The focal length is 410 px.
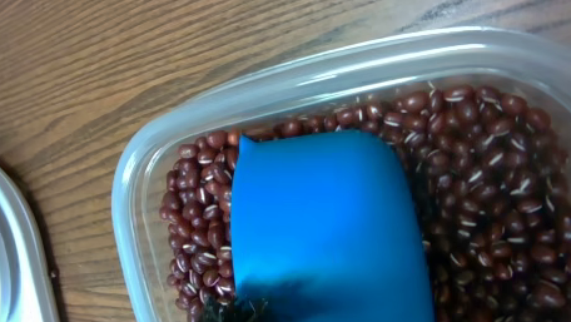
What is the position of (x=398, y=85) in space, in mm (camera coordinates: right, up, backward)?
(32, 21, -121)

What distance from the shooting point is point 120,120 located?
0.775 ft

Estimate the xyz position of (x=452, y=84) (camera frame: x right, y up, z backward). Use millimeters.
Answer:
(49, 22, -125)

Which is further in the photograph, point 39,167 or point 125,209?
point 39,167

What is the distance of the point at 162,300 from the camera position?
0.509 feet

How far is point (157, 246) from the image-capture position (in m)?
0.157

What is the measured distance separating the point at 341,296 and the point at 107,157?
0.192 meters

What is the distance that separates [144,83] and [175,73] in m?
0.023

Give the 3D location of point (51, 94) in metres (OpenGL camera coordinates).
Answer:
(-0.154, 0.044, -0.257)

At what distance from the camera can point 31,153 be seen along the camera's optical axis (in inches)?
10.74

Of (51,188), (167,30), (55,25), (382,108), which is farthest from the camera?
(51,188)

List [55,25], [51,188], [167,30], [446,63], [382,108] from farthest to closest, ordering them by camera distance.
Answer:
1. [51,188]
2. [55,25]
3. [167,30]
4. [382,108]
5. [446,63]

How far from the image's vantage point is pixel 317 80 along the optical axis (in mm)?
116

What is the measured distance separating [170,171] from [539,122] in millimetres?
121

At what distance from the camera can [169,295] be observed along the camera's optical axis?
15.8 cm

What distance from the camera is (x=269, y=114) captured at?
0.446 feet

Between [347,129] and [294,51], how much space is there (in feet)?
0.229

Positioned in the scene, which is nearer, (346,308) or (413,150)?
(346,308)

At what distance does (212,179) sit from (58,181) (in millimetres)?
175

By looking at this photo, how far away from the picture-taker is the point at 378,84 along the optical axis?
119 millimetres

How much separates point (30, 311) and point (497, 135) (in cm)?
29.9

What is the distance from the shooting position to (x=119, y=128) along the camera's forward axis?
0.779 ft

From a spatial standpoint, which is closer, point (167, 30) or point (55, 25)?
point (167, 30)
